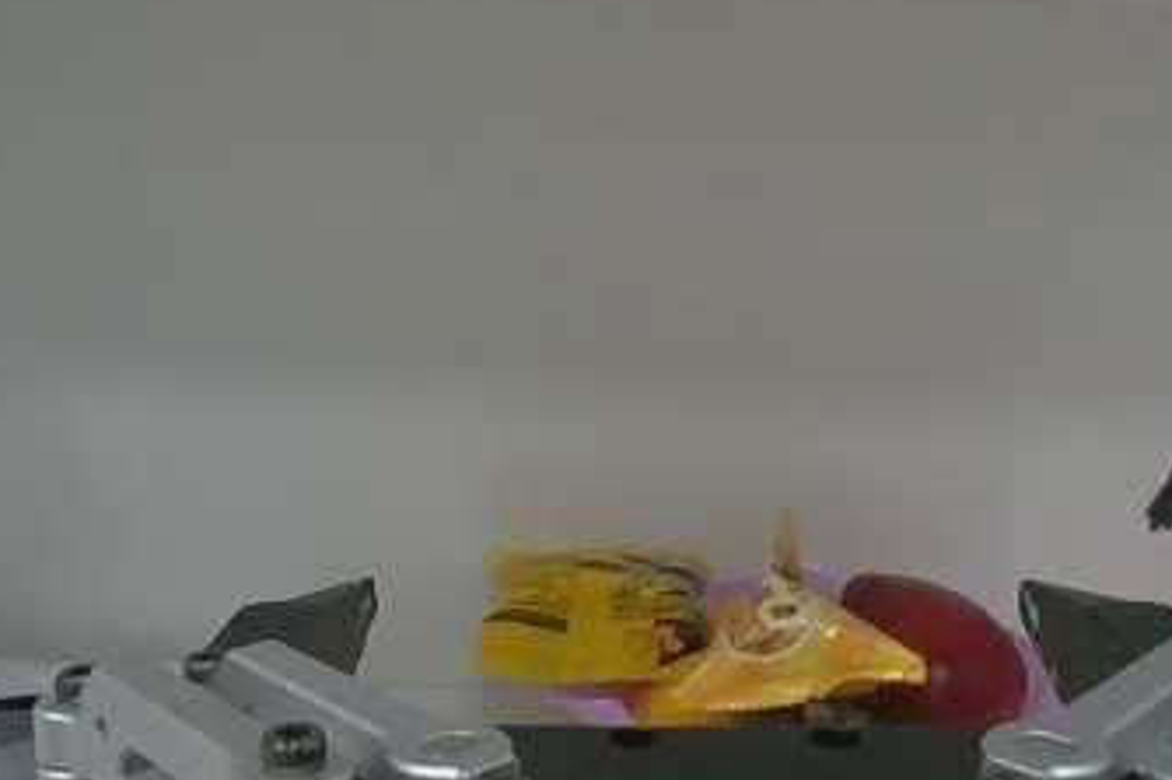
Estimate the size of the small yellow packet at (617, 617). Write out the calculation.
Physical size ≈ 8.3 cm
Opposite edges: (484, 617), (704, 617)
Apparent size = 704 - 484 = 220 px
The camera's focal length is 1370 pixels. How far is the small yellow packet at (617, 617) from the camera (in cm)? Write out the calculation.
Depth = focal length × physical size / apparent size = 1370 × 8.3 / 220 = 51.7 cm
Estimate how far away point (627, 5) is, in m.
0.58
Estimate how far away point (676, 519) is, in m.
0.62
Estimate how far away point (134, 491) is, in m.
0.58
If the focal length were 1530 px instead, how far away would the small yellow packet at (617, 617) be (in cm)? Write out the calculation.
Depth = focal length × physical size / apparent size = 1530 × 8.3 / 220 = 57.7 cm
